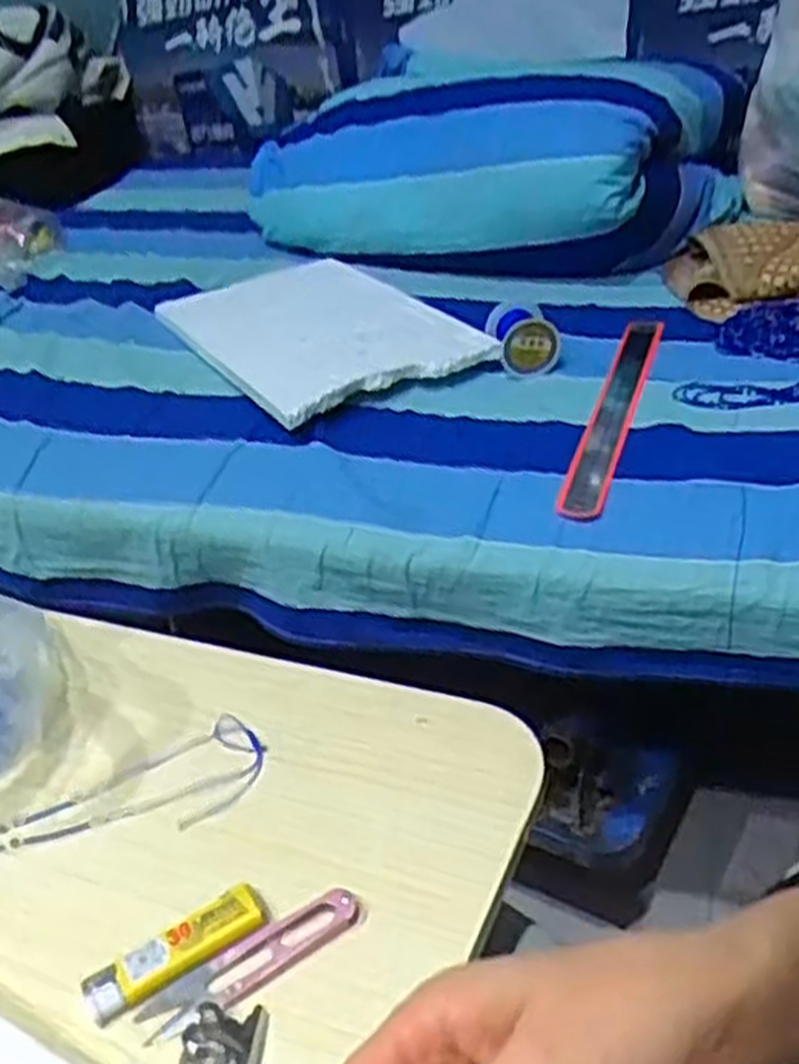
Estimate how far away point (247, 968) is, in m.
0.45
